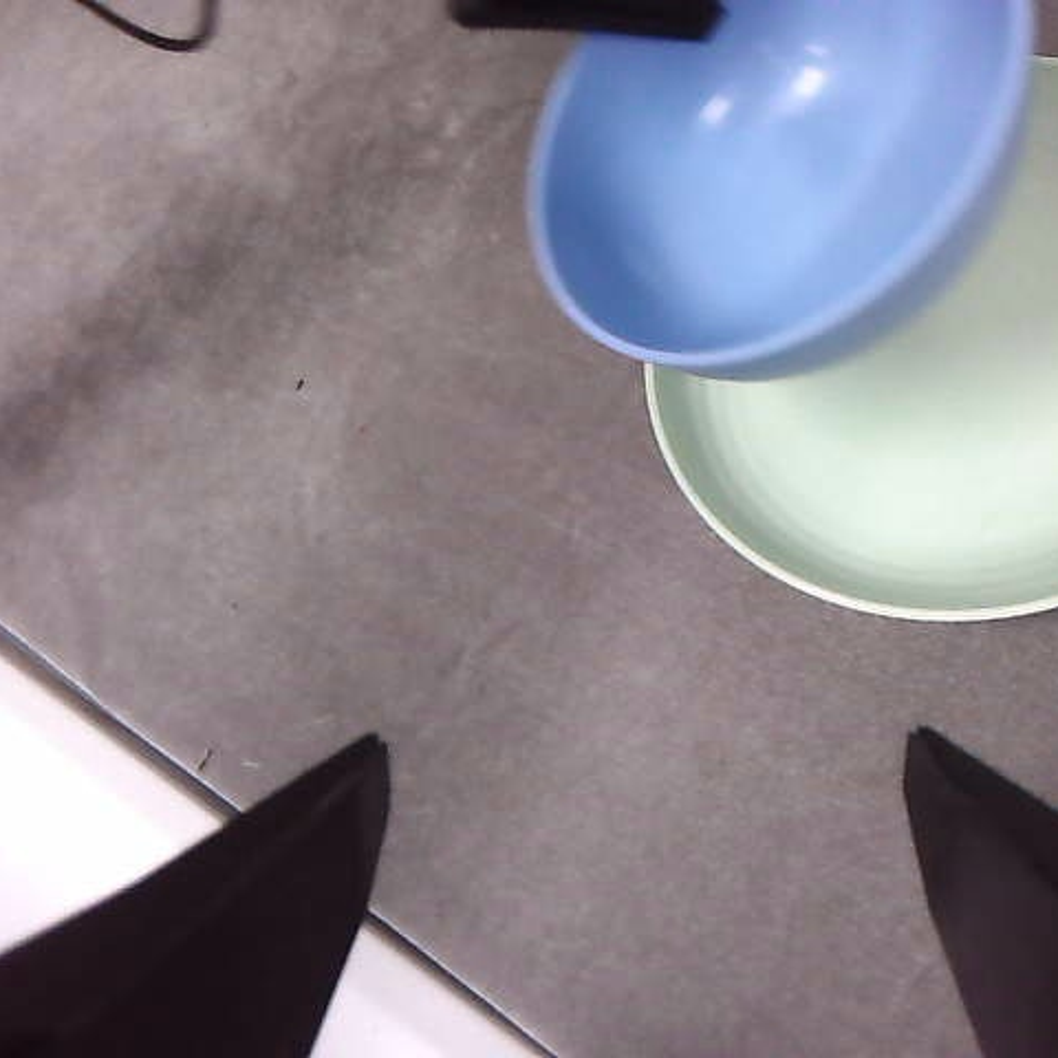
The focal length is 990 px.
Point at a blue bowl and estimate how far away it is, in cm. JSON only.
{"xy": [752, 197], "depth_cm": 28.5}
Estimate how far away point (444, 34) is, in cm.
47.2
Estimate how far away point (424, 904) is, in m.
0.328
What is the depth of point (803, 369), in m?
0.257
